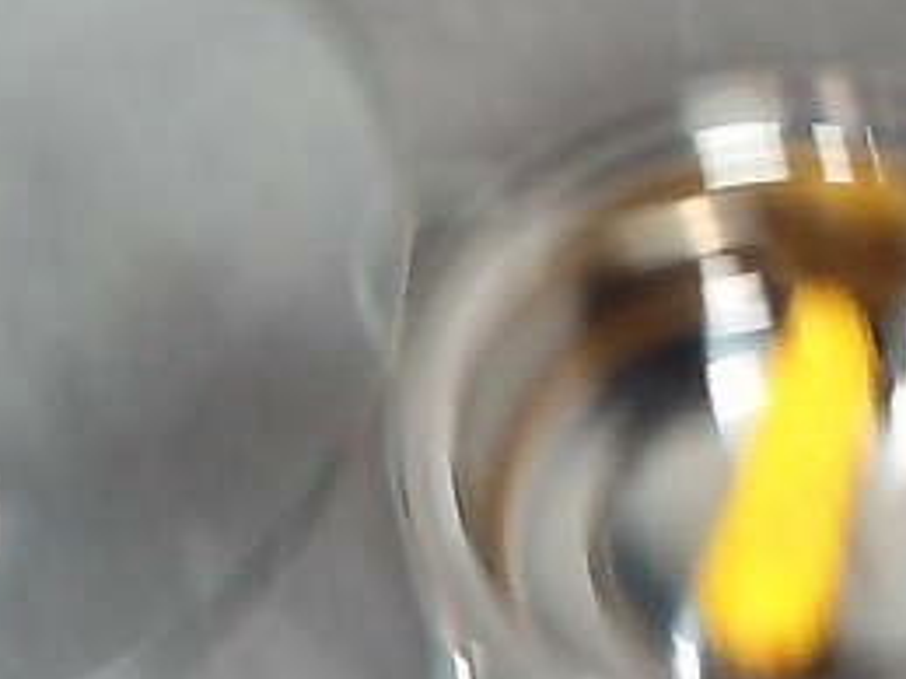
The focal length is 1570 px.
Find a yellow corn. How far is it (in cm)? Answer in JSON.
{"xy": [792, 488], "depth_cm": 49.2}
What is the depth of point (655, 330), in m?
0.543
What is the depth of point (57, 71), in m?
0.724
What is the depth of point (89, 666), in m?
0.581
